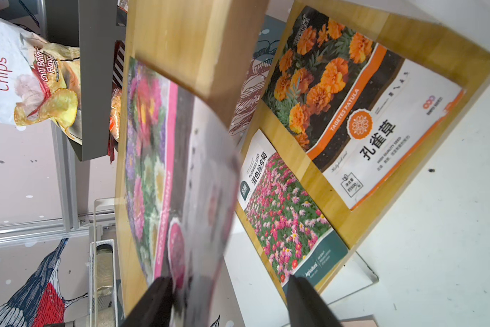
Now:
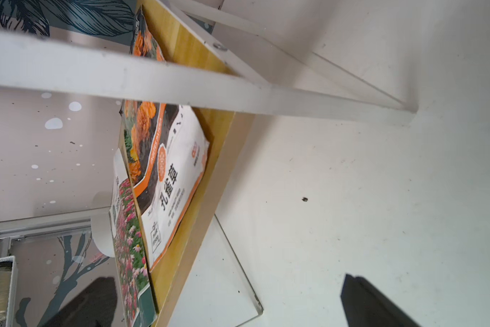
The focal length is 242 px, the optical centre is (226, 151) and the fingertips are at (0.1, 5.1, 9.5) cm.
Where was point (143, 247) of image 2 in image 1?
[314, 202]
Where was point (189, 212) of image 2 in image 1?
[419, 154]
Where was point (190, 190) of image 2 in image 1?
[421, 134]
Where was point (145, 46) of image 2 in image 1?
[322, 39]
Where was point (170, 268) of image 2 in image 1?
[373, 207]
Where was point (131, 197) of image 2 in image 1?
[289, 165]
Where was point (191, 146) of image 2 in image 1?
[423, 100]
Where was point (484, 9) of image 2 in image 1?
out of view
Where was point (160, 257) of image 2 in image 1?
[365, 198]
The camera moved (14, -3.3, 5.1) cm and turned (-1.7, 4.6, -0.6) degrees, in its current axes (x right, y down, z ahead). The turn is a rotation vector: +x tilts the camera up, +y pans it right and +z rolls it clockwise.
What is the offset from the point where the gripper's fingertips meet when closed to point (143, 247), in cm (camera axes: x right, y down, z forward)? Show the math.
Match in image 1: (314, 202)
Lens distortion: small
With the camera's turn undone = (314, 202) rotated by (1.7, -4.6, 0.6) degrees = (292, 194)
Disparity in x = 292 - 143 = 149 px
Pixels from centre = 292 - 226 = 66 px
Depth = (focal length · move right - pixels from centre · move ahead) / disparity = (242 · 14 - 66 · 5.1) / 149 = (3388 - 336.6) / 149 = 3051.4 / 149 = 20.5 cm
Right of the camera ≈ -7.1 cm
Down from the camera ≈ 7.6 cm
From the fingertips = (right, down, depth) - fingertips = (-7.1, 7.6, 20.5) - (0.1, 5.1, 9.5) = (-7.2, 2.5, 11.0) cm
Between the fingers? no
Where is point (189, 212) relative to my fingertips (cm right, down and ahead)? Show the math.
Match in image 1: (419, 154)
Lens distortion: small
With the camera's turn undone = (419, 154) rotated by (1.7, -4.6, 0.6) degrees = (389, 149)
Disparity in x = 389 - 189 = 200 px
Pixels from centre = 389 - 226 = 163 px
Depth = (focal length · move right - pixels from centre · move ahead) / disparity = (242 · 14 - 163 · 5.1) / 200 = (3388 - 831.3) / 200 = 2556.7 / 200 = 12.8 cm
Right of the camera ≈ -2.0 cm
Down from the camera ≈ 3.0 cm
From the fingertips = (right, down, depth) - fingertips = (-2.0, 3.0, 12.8) - (0.1, 5.1, 9.5) = (-2.1, -2.1, 3.3) cm
Between the fingers? no
